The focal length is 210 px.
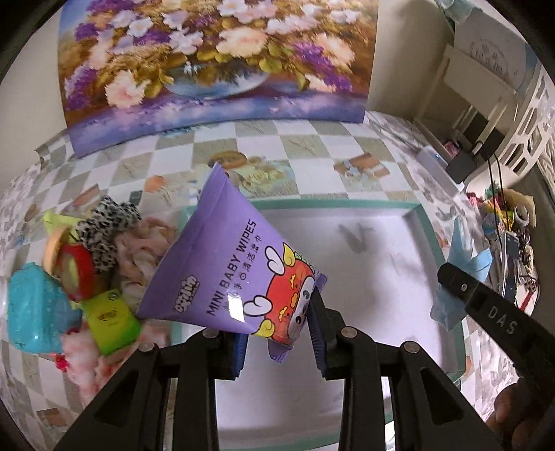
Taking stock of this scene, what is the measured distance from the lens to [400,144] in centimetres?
35.4

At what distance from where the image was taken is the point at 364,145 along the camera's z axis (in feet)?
1.06

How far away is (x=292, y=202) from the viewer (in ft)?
0.72

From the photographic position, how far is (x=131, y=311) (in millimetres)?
155

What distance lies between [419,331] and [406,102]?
0.56 m

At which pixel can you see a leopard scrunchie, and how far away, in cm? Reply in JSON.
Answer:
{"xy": [108, 226], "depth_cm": 14.7}

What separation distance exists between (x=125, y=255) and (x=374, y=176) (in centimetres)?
33.6

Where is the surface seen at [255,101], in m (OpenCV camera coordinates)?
(-0.036, -0.230, 0.304)

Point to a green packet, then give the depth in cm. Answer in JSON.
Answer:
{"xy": [111, 319], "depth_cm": 13.5}

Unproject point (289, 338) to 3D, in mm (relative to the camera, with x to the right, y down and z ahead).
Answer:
(6, 45, 90)

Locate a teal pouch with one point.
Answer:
[35,309]

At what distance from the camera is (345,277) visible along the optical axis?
210 millimetres

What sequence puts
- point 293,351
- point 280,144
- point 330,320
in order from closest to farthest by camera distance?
1. point 330,320
2. point 293,351
3. point 280,144

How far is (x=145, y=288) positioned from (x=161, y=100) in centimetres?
29.7

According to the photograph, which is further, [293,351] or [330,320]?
[293,351]

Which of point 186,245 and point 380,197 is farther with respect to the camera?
point 380,197

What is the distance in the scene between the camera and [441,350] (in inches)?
6.85

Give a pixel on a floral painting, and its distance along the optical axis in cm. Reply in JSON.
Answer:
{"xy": [215, 62], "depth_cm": 23.9}

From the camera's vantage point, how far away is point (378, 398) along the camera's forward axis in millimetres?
44

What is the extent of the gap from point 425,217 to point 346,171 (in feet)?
0.43

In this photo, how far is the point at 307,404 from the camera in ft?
0.48
